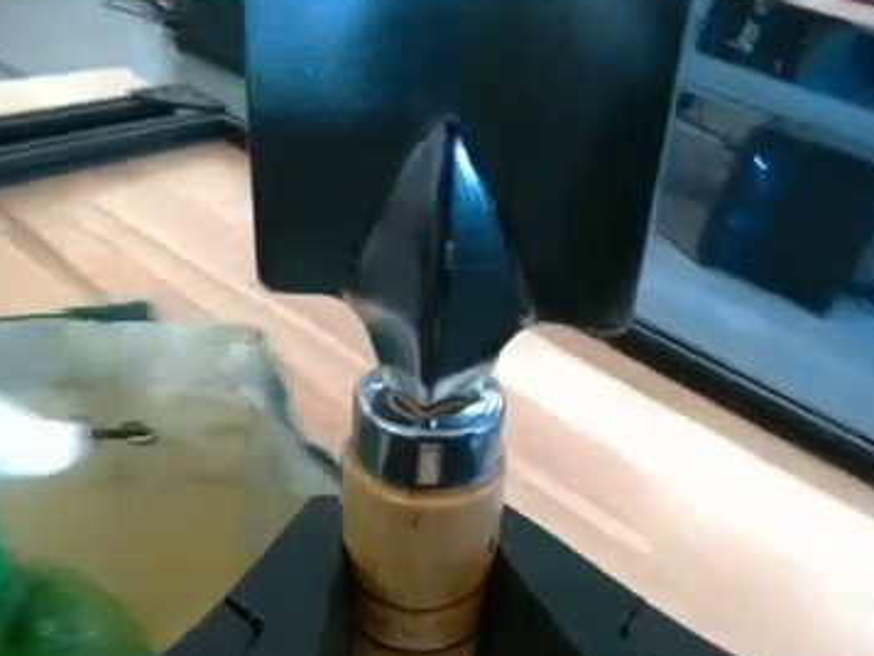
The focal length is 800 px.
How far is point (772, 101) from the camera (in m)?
2.644
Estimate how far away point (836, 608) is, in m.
0.368
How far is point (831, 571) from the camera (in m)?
0.387
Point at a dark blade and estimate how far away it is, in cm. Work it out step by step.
Location: (525, 55)
Opposite edges: (250, 149), (662, 149)
Apparent size = 662 - 250 = 412 px
Physical size ≈ 3.7 cm
Depth = focal length × physical size / apparent size = 800 × 3.7 / 412 = 7.2 cm
